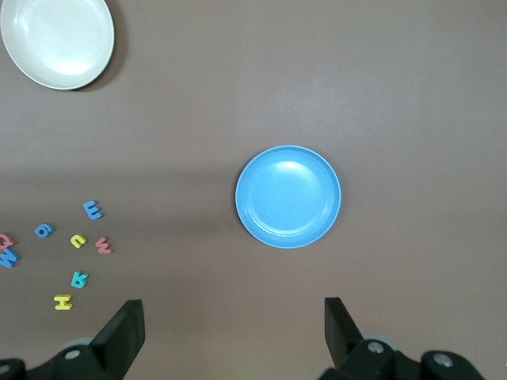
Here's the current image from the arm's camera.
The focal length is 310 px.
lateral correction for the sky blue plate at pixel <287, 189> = Right.
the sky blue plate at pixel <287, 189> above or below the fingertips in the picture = Above.
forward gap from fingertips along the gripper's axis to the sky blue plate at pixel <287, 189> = 17.0 inches.
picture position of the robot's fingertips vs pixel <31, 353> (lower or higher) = Higher.
